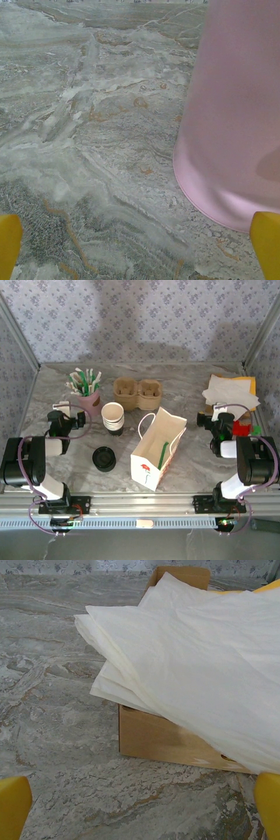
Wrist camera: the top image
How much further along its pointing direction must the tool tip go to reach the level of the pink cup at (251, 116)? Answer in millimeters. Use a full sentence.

For the fingertips to be even with the pink cup at (251, 116), the arm must advance 13mm.

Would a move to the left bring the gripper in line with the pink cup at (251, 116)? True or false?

False.

